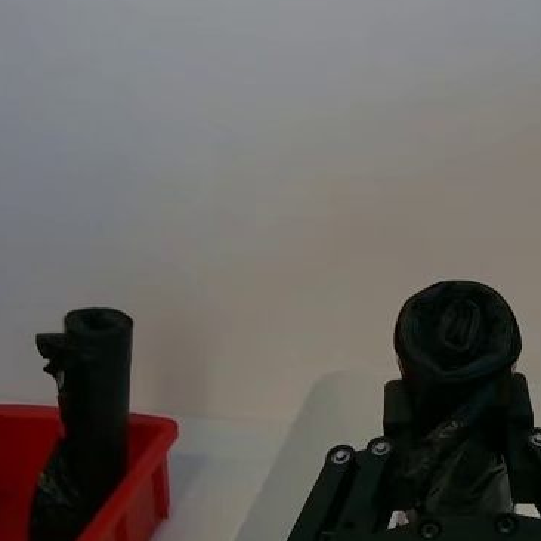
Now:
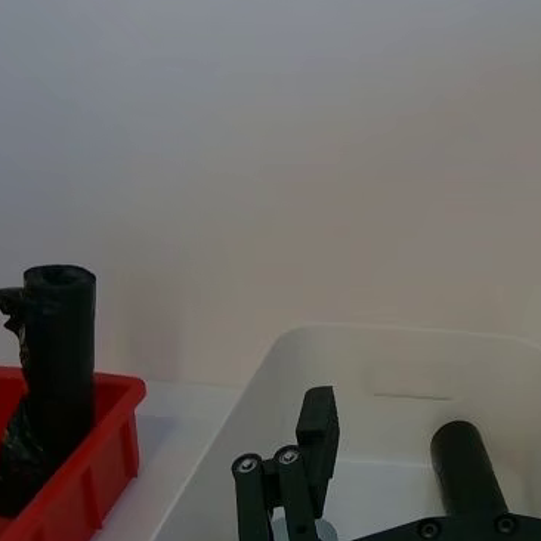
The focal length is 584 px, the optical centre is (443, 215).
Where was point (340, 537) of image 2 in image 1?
out of view
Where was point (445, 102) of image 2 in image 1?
[474, 144]
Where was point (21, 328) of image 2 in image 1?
[59, 372]
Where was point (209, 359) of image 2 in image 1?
[236, 396]
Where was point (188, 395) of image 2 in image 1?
[216, 432]
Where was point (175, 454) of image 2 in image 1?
[204, 494]
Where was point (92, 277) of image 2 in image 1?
[129, 321]
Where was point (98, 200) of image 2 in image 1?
[130, 239]
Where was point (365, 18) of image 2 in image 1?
[396, 62]
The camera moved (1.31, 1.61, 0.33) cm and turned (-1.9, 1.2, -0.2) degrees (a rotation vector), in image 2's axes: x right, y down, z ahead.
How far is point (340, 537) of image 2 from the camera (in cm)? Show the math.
Same point in image 1: out of view, so can't triangulate
Depth ~ 37.9 cm
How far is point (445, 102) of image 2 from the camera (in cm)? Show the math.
Same point in image 1: (474, 144)
Lens distortion: small
Corrected for the turn = (474, 144) rotated by (1.9, -1.2, 0.2) degrees = (462, 124)
Shift in y = 124 - 102 = 22 px
Pixels from centre = 124 - 215 = -91 px
Depth = (focal length * move down - pixels from centre * move ahead) / shift = (584 * 1.61 - (-91) * 0.33) / 22 = (940.24 - (-30.03)) / 22 = 970.27 / 22 = 44.1 cm
